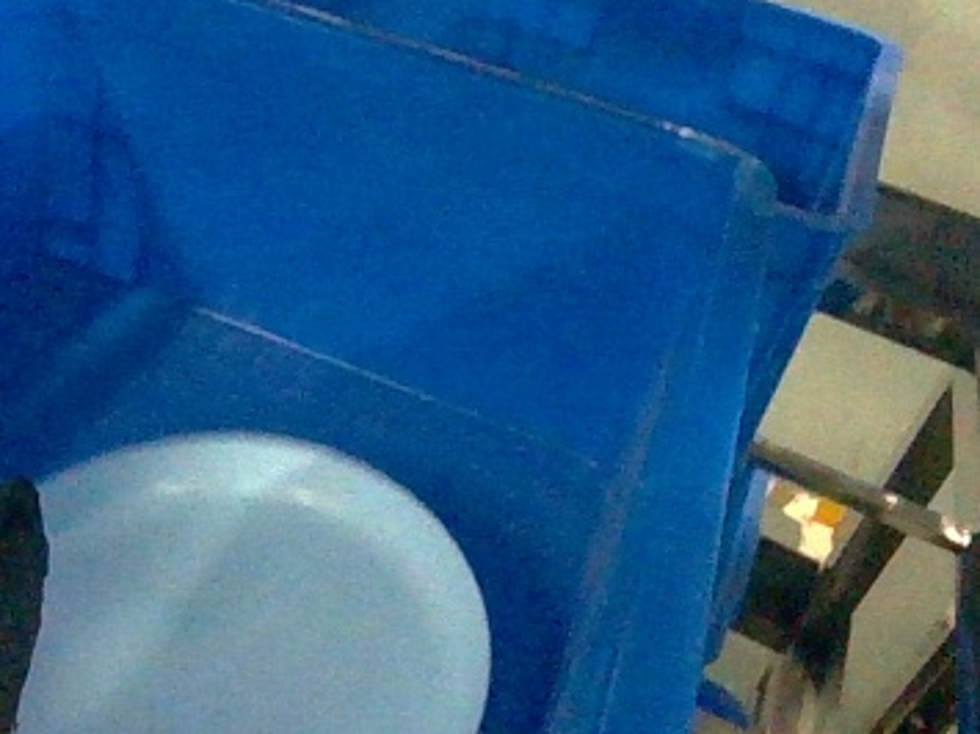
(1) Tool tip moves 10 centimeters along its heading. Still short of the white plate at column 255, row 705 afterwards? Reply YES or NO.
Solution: YES
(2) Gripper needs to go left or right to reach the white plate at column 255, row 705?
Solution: left
